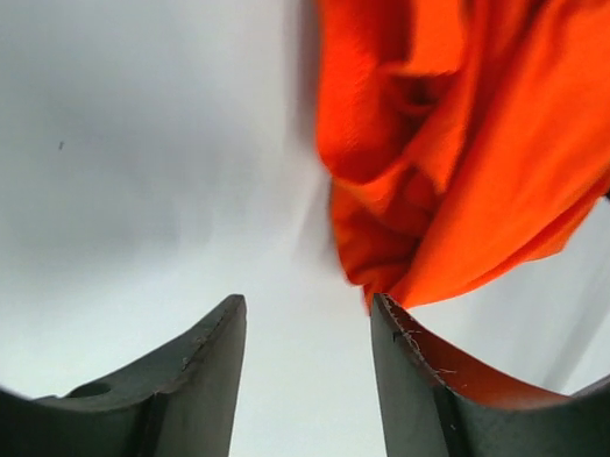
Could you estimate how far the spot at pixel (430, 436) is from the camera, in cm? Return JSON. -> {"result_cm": 7.4}
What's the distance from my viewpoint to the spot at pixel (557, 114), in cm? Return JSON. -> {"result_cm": 17.0}
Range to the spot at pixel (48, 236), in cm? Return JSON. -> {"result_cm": 13.5}
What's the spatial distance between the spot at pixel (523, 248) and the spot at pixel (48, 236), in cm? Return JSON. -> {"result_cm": 20.3}
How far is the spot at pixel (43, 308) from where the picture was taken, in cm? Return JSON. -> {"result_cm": 14.4}
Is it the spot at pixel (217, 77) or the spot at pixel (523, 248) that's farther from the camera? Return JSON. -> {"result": "spot at pixel (523, 248)"}
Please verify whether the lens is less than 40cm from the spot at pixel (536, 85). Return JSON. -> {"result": true}
